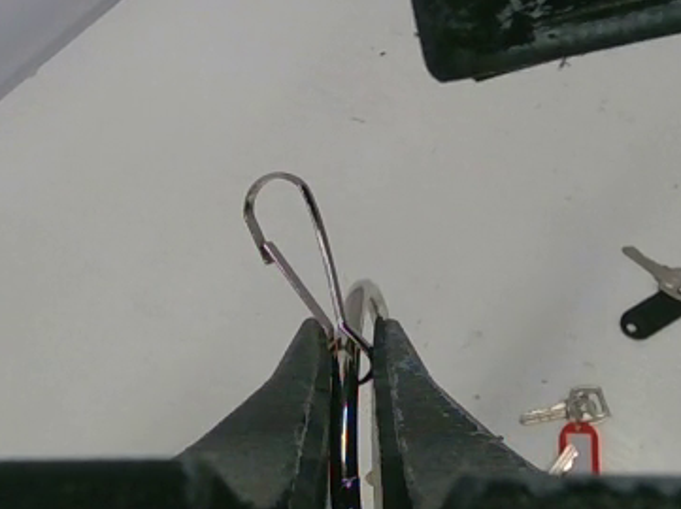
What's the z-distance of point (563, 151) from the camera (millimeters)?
around 544 millimeters
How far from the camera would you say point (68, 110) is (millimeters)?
around 638 millimeters
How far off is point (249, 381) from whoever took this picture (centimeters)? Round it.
around 48 centimeters
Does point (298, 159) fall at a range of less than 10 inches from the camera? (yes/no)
no
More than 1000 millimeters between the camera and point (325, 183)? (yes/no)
no
